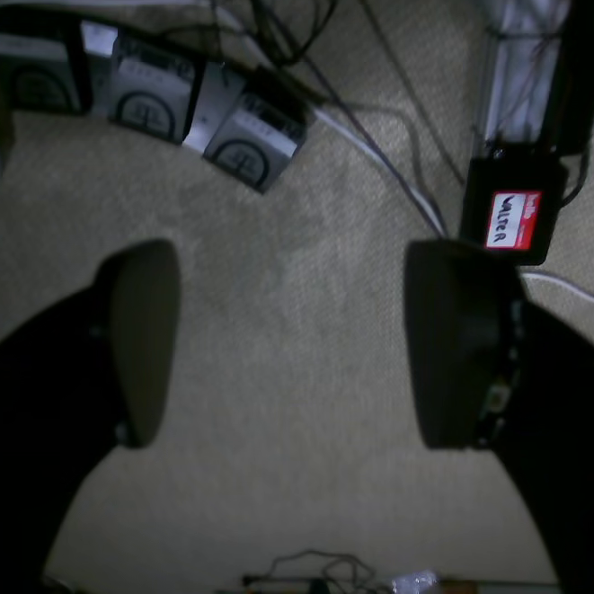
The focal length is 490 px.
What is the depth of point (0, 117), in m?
0.553
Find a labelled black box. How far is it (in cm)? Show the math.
Location: (513, 217)
Endpoints: (465, 192), (558, 213)
Size in the image = √((558 − 465)² + (213 − 192)²) = 95 px
Actual size ≈ 9.2 cm
Depth = focal length × actual size ÷ size in the image = 490 × 9.2 ÷ 95 = 47.5 cm
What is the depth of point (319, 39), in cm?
47.0
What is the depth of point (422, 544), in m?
0.916
